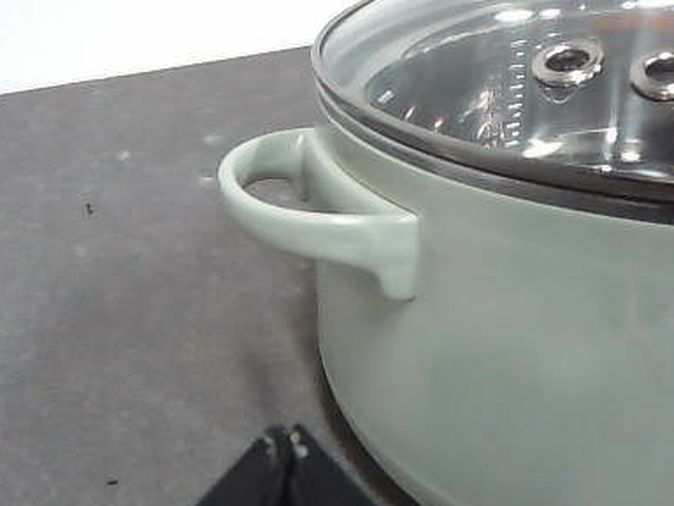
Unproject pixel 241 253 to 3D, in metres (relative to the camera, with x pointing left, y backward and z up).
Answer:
(0.053, -0.440, 0.000)

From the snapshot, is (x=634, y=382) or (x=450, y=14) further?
(x=450, y=14)

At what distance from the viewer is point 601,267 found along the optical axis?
17.6cm

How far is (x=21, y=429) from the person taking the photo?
0.325 meters

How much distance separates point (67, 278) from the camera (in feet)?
1.408

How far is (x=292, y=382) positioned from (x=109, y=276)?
141mm

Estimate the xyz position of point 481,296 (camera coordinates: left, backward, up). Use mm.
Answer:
(-35, -198, -11)

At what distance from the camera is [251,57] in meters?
0.757

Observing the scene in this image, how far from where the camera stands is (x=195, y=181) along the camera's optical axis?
0.526 meters

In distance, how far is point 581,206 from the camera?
0.564ft

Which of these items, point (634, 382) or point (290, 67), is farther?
point (290, 67)

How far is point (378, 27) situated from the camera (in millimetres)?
309

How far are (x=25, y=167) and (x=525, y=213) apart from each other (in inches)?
18.67

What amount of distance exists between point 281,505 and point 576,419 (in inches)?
4.40

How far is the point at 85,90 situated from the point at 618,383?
0.620 metres

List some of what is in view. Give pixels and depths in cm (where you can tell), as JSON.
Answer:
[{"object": "steamer", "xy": [588, 361], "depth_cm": 18.9}, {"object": "lid", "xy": [623, 78]}]

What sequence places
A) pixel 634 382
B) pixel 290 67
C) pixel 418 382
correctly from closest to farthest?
pixel 634 382 < pixel 418 382 < pixel 290 67

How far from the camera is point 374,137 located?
8.31 inches
